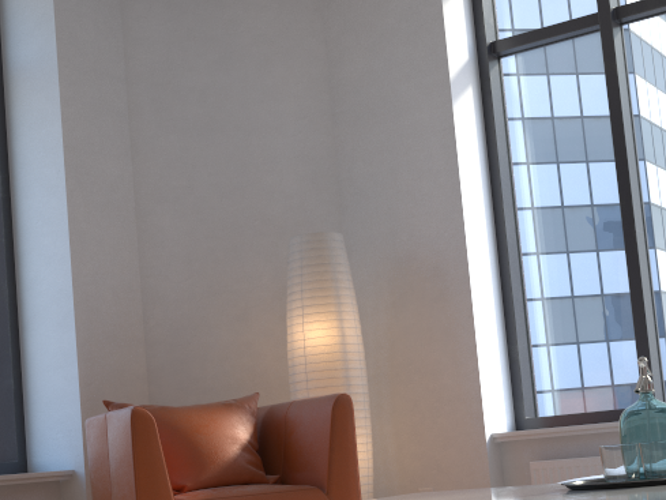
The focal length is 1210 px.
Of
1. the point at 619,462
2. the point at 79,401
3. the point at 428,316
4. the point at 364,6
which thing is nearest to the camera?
the point at 619,462

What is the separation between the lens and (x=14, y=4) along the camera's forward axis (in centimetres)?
560

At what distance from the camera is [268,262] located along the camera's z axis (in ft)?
19.0

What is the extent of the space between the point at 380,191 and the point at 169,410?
5.51 ft

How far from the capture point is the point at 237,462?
15.0 ft

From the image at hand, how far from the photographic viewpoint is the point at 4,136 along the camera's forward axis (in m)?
5.53

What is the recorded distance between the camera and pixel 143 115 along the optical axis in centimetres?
578

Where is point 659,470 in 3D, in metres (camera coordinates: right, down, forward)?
(0.64, 0.43, 2.34)

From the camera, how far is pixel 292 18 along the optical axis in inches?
238

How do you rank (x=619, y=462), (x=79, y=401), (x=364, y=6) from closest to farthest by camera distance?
1. (x=619, y=462)
2. (x=79, y=401)
3. (x=364, y=6)

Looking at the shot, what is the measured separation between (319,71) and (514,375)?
69.5 inches

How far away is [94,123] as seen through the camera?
18.2 feet

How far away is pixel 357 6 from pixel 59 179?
5.60 ft

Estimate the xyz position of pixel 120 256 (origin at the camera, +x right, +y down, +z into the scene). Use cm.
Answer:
(-97, 3, 554)

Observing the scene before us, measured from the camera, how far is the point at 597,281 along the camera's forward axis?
5.67 meters

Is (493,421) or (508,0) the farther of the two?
(508,0)

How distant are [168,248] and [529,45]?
200 centimetres

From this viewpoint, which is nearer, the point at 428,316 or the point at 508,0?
the point at 428,316

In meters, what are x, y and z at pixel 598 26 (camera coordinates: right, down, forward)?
(1.25, -1.04, 5.76)

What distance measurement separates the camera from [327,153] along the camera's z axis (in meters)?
5.95

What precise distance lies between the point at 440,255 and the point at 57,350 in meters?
1.78

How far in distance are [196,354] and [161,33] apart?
156 centimetres
